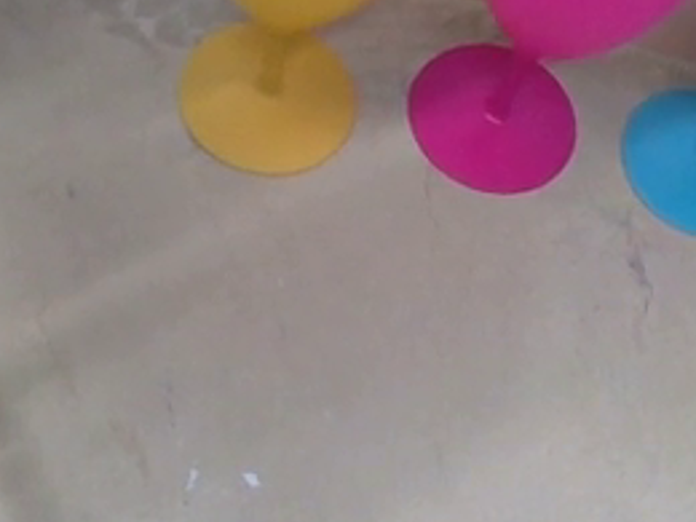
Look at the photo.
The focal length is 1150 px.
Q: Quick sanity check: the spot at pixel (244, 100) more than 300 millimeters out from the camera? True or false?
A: True
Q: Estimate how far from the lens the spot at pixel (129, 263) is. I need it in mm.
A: About 450 millimeters.
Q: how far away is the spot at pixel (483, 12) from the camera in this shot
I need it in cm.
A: It's 53.4 centimeters away.
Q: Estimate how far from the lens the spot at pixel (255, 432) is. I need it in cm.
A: About 42.9 centimeters.
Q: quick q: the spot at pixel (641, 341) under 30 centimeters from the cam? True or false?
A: False
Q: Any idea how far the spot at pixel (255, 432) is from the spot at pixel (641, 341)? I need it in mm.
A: Just about 164 millimeters.
